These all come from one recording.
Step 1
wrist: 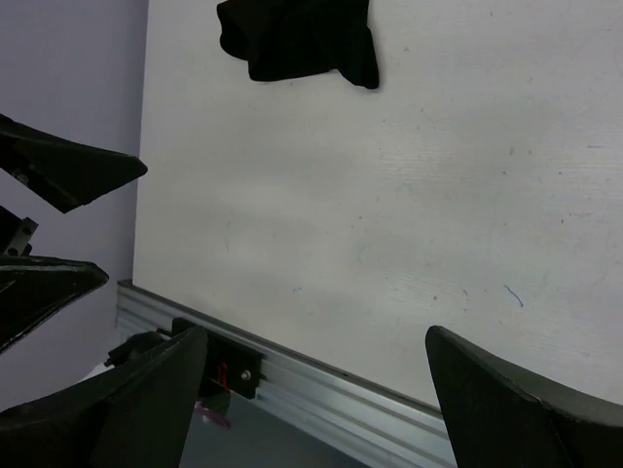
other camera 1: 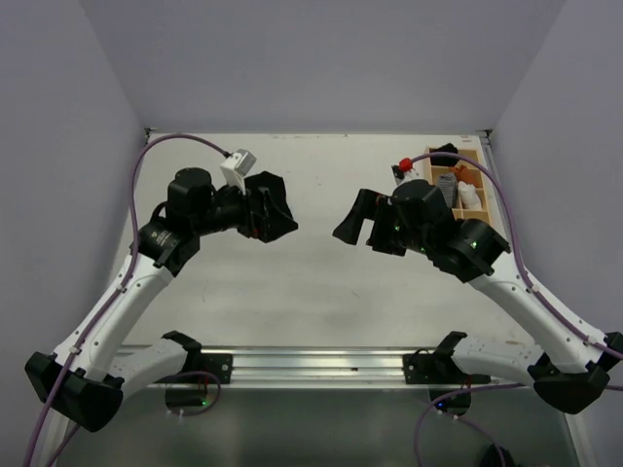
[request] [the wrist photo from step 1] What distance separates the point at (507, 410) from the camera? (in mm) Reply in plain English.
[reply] Looking through the camera, the point at (507, 410) is about 85 millimetres away.
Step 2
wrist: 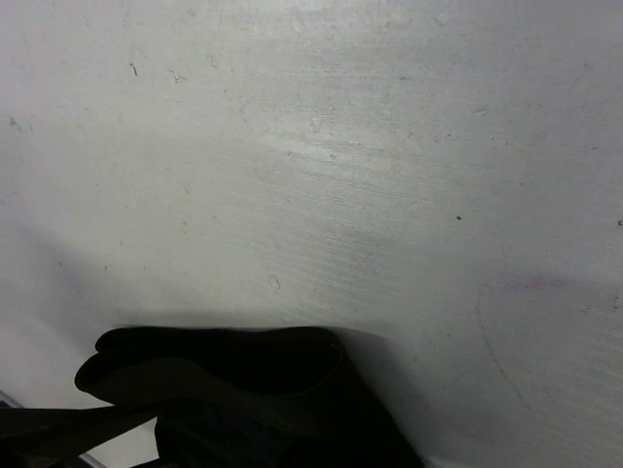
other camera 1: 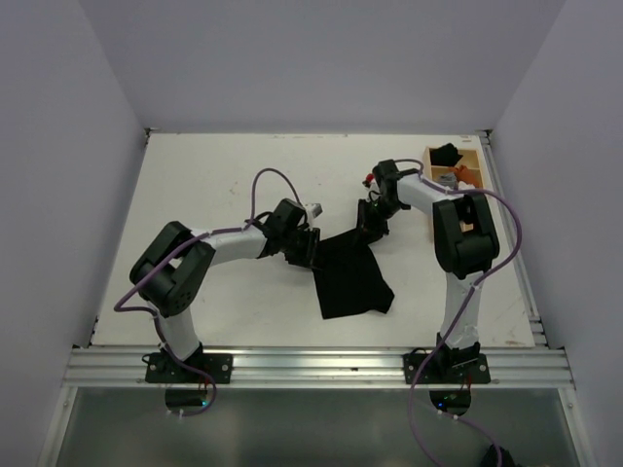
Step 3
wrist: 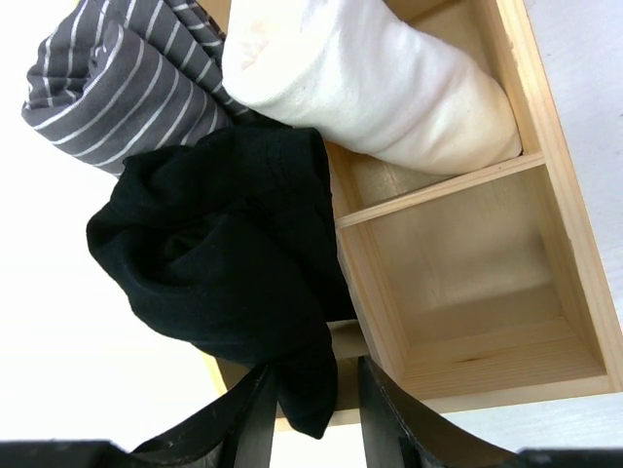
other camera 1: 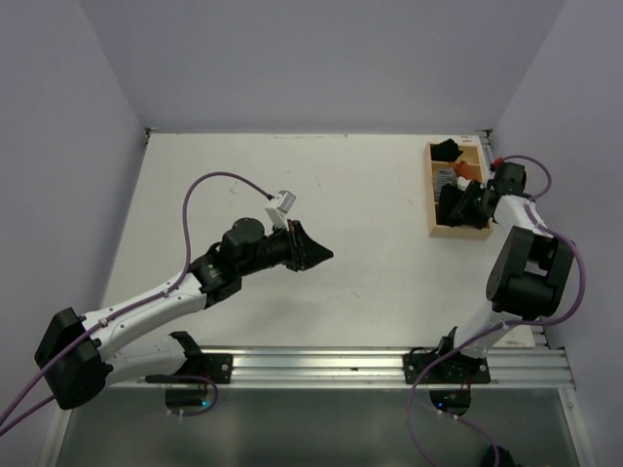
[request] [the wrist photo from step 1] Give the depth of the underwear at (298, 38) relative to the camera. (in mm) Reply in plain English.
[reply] The underwear at (298, 38) has a depth from the camera of 475 millimetres.
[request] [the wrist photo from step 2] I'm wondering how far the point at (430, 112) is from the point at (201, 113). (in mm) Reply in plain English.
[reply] The estimated distance from the point at (430, 112) to the point at (201, 113) is 77 millimetres.
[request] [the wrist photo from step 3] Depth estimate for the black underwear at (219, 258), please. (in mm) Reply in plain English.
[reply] Measured from the camera, the black underwear at (219, 258) is 94 millimetres away.
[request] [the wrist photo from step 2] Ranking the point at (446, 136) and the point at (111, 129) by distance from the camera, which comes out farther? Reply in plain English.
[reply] When the point at (446, 136) and the point at (111, 129) are compared by camera distance, the farther is the point at (111, 129).
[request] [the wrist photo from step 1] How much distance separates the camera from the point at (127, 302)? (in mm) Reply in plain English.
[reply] The depth at the point at (127, 302) is 747 millimetres.
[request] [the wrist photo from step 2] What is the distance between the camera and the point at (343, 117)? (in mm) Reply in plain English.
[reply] The depth of the point at (343, 117) is 102 millimetres.
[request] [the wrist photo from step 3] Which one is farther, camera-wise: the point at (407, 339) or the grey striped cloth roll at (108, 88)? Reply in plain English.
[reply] Between the point at (407, 339) and the grey striped cloth roll at (108, 88), the greater distance from the camera belongs to the point at (407, 339).
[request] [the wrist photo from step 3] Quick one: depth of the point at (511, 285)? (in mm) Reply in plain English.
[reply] The distance from the camera to the point at (511, 285) is 160 millimetres.
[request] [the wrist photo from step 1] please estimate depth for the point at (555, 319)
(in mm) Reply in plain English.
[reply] From the lens, the point at (555, 319) is about 345 millimetres away.
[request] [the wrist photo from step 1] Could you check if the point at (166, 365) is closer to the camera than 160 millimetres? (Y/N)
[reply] Y
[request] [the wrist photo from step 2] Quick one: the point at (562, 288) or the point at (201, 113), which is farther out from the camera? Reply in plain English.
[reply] Comparing how far the point at (201, 113) and the point at (562, 288) are from the camera, the farther is the point at (201, 113).
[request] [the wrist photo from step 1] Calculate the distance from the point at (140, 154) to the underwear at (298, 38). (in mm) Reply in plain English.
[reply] The Euclidean distance from the point at (140, 154) to the underwear at (298, 38) measures 399 millimetres.
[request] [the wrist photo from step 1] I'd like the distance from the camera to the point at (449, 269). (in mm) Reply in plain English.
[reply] The point at (449, 269) lies at roughly 397 millimetres from the camera.
